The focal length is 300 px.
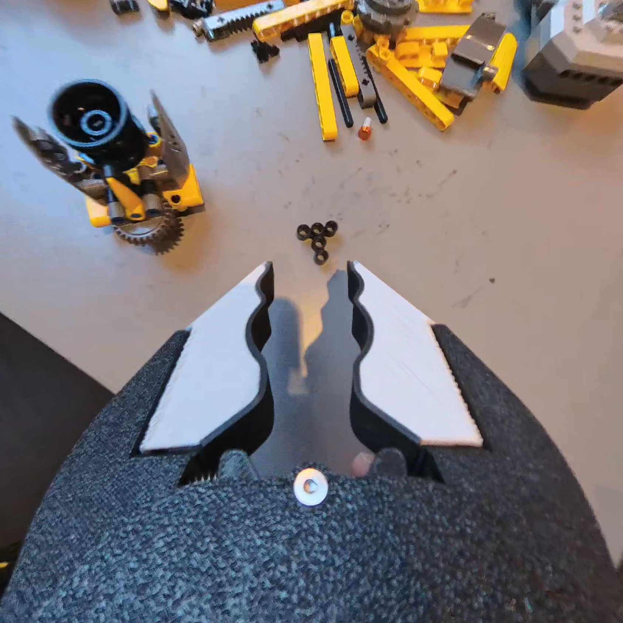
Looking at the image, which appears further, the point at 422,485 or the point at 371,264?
the point at 371,264

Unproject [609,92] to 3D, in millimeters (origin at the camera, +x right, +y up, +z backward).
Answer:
(184, 136, -176)

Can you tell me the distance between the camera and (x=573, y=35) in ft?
0.520

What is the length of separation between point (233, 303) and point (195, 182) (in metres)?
0.091

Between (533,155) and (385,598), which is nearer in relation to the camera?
(385,598)

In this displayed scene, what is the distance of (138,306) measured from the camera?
0.538 feet

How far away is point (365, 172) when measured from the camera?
0.180m

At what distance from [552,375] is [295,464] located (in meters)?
0.154

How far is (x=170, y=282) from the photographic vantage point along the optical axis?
16.6 cm

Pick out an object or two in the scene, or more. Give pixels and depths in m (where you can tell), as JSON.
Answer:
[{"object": "gear", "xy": [172, 232]}, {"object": "grey table", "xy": [496, 229], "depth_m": 0.181}, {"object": "grey battery box", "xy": [589, 21], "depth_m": 0.158}]

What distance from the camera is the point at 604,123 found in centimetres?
19.3

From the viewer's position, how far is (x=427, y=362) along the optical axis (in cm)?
8.3

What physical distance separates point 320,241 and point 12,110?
0.642ft

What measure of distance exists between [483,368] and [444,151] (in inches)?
6.32

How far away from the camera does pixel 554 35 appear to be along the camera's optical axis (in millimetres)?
161

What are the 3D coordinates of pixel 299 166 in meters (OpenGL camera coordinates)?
(-0.008, 0.090, -0.177)

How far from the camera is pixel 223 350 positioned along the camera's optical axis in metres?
0.086

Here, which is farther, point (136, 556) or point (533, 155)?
point (533, 155)
